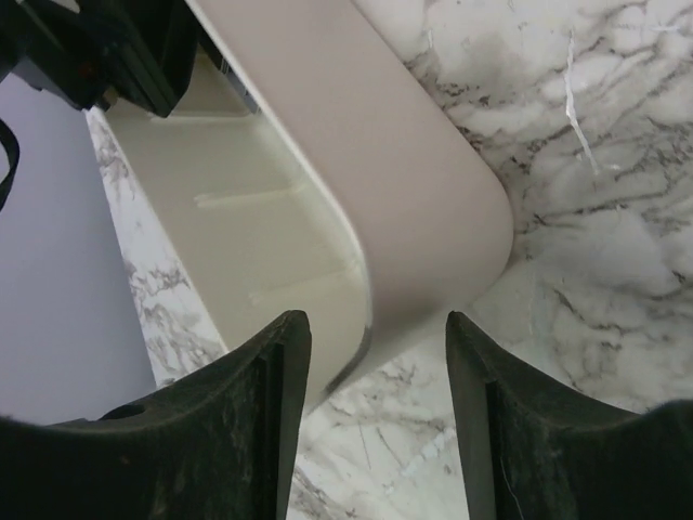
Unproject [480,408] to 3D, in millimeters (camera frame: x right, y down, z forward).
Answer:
(25, 28, 85)

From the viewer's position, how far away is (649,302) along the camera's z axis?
139mm

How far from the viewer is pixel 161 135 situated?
24.6cm

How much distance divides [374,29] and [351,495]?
0.895 ft

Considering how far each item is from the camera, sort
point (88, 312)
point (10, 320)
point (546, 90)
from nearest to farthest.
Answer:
point (546, 90), point (10, 320), point (88, 312)

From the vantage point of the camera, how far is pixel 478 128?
0.560 feet

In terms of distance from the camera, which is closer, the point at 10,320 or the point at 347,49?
the point at 347,49

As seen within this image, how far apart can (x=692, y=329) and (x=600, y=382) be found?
0.123 ft

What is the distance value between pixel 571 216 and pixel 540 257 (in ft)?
0.06

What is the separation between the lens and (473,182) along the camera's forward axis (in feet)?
0.53

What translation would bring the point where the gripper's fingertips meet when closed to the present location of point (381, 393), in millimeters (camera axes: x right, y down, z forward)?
(10, 53, 106)

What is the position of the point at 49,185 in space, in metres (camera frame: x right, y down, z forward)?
(-0.329, -0.083, 0.554)

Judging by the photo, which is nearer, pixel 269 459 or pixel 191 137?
pixel 269 459

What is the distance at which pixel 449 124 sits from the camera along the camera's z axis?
0.17m

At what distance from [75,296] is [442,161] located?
548mm

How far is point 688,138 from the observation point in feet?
0.40

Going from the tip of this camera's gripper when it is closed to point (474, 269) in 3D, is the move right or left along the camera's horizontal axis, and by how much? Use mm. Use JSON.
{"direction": "right", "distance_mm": 35}

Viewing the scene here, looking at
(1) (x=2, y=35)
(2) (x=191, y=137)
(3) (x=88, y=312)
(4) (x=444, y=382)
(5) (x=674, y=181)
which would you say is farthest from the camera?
(3) (x=88, y=312)

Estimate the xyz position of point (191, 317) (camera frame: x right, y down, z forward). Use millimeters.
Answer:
(-141, 53, 445)

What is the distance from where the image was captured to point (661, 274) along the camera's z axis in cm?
13.4

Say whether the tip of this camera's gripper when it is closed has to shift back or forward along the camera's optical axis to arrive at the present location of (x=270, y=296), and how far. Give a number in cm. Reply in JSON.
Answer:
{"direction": "forward", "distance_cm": 6.3}

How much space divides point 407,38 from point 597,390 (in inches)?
5.98

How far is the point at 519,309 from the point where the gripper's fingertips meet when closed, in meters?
0.06

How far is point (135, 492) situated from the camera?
0.186ft

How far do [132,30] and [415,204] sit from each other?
12.7 cm

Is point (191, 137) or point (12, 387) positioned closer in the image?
point (191, 137)

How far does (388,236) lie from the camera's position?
0.13 meters
